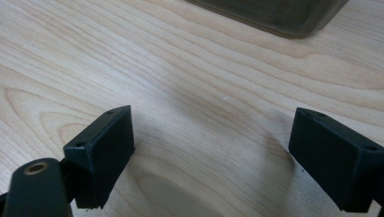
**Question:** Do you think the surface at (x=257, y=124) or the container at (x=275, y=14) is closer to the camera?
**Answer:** the surface at (x=257, y=124)

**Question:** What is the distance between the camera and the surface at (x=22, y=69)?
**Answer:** 0.123 m

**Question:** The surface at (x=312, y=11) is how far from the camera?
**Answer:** 0.121 m

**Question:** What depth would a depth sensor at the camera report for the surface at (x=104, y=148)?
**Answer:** 0.066 m

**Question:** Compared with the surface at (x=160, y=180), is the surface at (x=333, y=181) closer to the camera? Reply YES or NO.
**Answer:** YES

